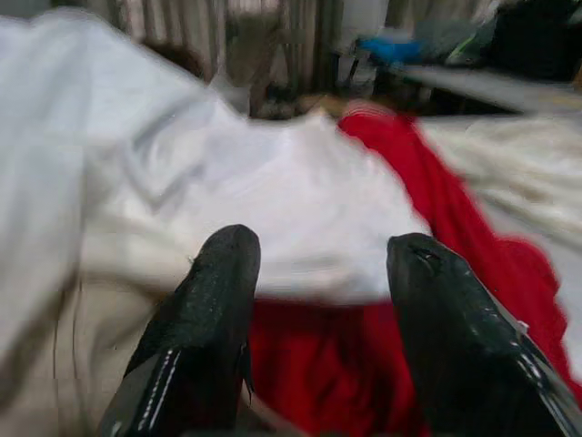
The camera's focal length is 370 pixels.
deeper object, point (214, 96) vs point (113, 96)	point (214, 96)
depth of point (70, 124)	166 mm
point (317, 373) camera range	159 mm
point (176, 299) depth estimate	68 mm
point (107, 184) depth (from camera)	150 mm
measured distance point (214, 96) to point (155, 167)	118 mm
